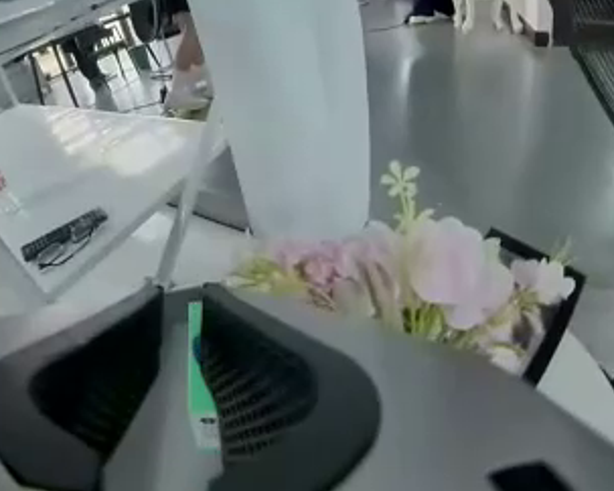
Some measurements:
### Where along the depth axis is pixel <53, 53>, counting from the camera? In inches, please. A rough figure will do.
It's roughly 95 in from the lens.

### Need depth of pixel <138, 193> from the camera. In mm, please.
Depth: 565 mm.

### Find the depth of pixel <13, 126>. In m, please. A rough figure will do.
Roughly 0.99 m from the viewpoint.

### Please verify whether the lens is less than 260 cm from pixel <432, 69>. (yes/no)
yes

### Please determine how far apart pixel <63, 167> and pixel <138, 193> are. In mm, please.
~355 mm

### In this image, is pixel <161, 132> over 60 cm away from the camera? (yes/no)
yes

